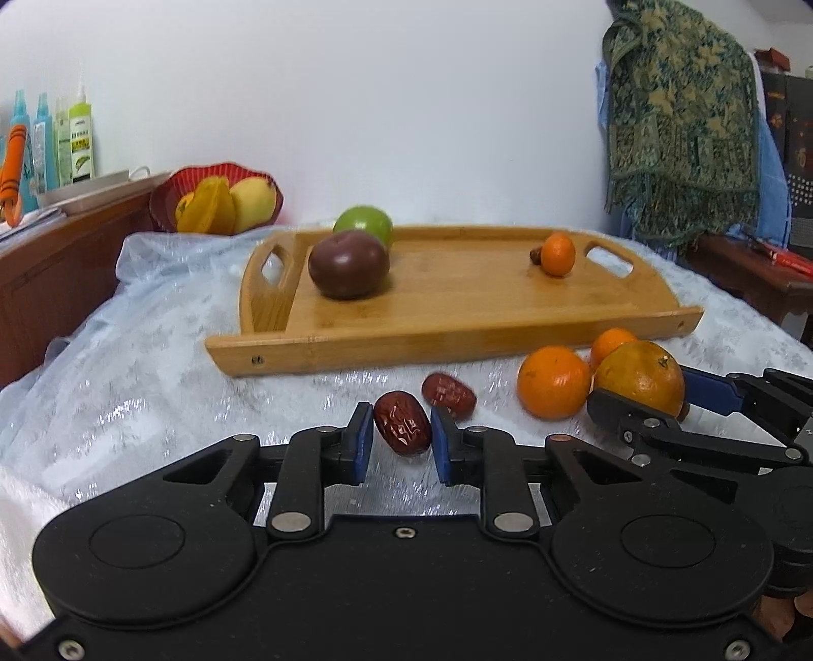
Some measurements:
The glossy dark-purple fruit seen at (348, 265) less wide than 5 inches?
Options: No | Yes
Yes
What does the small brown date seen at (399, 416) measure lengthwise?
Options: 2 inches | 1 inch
1 inch
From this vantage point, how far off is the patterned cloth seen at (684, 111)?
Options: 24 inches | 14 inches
24 inches
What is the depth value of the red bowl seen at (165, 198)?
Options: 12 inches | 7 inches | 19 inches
19 inches
